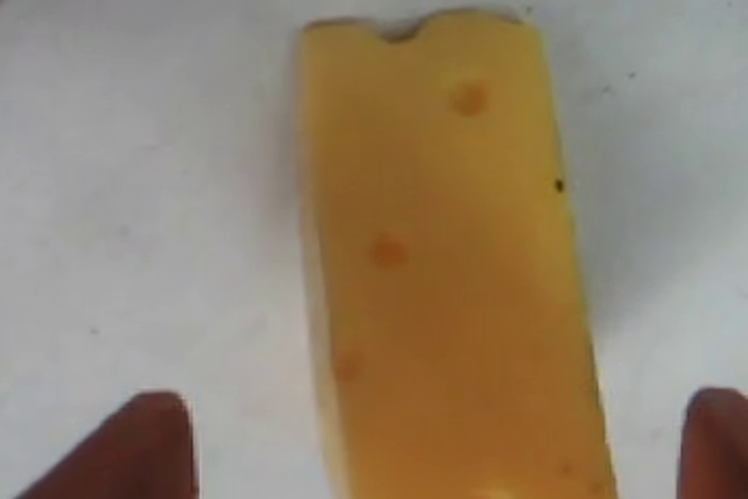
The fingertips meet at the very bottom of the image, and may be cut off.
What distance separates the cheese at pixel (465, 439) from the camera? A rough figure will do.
around 0.12 m

